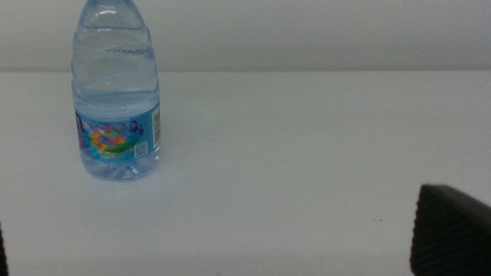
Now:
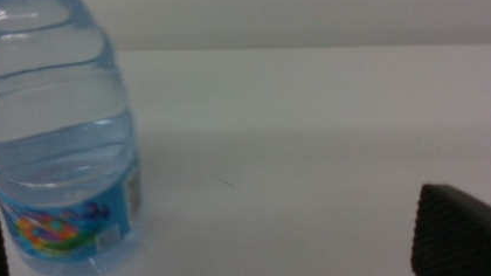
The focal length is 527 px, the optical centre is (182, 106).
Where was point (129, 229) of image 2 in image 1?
[153, 149]
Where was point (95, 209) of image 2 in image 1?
[135, 126]
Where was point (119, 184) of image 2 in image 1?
[150, 114]
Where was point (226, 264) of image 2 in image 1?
[212, 183]
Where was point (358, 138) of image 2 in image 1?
[304, 123]
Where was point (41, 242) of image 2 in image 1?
[104, 147]
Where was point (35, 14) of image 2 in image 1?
[114, 9]
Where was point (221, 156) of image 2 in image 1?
[211, 130]
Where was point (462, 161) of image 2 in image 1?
[372, 136]
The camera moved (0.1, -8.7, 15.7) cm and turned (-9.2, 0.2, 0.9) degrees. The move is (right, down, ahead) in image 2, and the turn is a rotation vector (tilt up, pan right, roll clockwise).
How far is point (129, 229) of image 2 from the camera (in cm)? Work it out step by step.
Same point in image 1: (153, 149)
Lens distortion: small
With the camera's turn undone = (153, 149) rotated by (9.2, -0.2, -0.9) degrees = (151, 65)
Parallax in y = 65 - 229 = -164 px
Pixels from centre = 65 - 106 = -41 px
Depth = (focal length · move down - pixels from centre · move ahead) / parallax = (527 · (-8.7) - (-41) · 15.7) / (-164) = (-4584.9 - (-643.7)) / (-164) = -3941.2 / (-164) = 24.0 cm
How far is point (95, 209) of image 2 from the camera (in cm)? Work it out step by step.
Same point in image 1: (135, 126)
Lens distortion: small
With the camera's turn undone = (135, 126) rotated by (9.2, -0.2, -0.9) degrees = (132, 42)
Parallax in y = 42 - 209 = -167 px
Pixels from centre = 42 - 106 = -64 px
Depth = (focal length · move down - pixels from centre · move ahead) / parallax = (527 · (-8.7) - (-64) · 15.7) / (-167) = (-4584.9 - (-1004.8)) / (-167) = -3580.1 / (-167) = 21.4 cm
